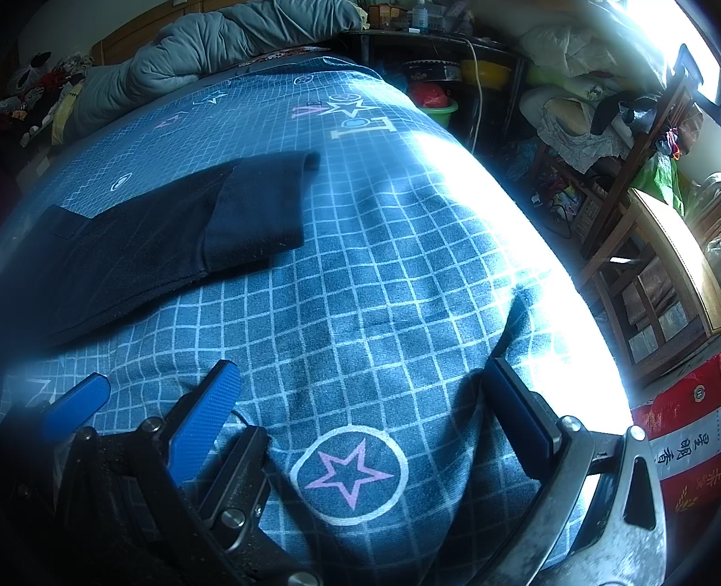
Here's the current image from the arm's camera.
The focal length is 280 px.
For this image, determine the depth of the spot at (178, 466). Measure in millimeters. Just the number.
59
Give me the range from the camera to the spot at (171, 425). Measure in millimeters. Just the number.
69
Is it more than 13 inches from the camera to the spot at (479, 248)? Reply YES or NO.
NO
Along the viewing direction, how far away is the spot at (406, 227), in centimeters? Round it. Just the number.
17
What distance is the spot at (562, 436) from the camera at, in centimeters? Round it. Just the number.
6
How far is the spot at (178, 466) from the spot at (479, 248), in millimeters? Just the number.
174
